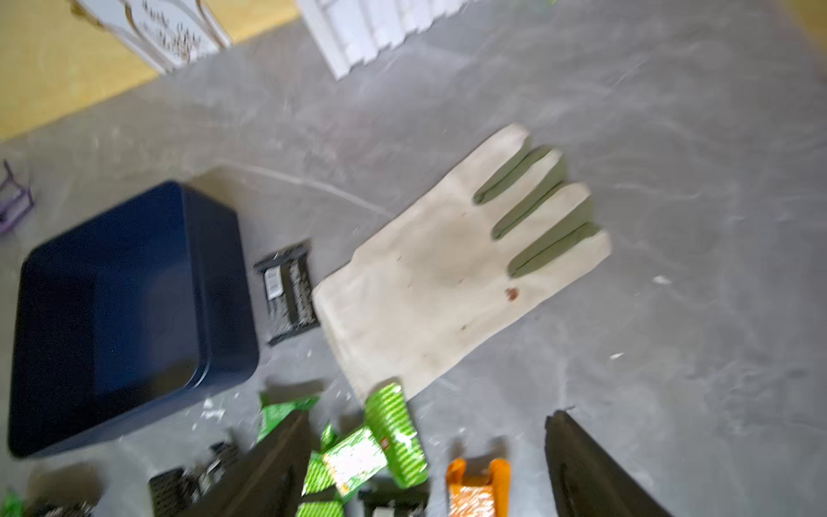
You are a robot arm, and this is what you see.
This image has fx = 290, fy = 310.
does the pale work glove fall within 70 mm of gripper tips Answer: No
